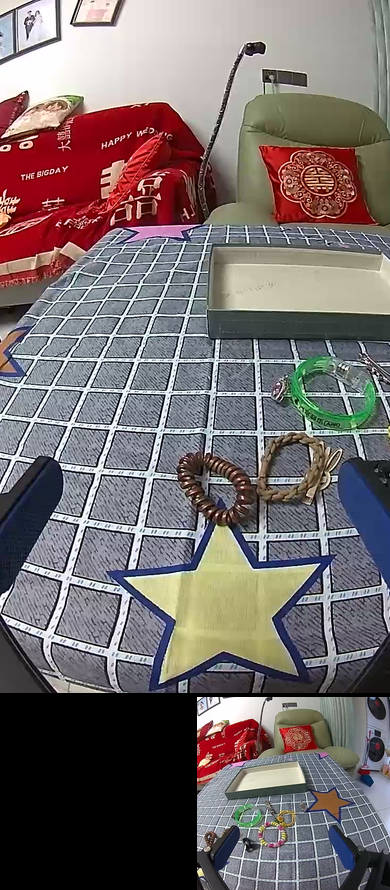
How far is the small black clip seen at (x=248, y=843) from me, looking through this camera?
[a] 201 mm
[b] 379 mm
a
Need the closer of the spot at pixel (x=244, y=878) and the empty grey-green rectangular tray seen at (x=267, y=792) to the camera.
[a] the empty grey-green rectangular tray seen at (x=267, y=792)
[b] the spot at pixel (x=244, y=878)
b
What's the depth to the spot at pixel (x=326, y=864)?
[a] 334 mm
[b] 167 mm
b
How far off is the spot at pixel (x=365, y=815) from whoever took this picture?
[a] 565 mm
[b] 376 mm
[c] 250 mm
c
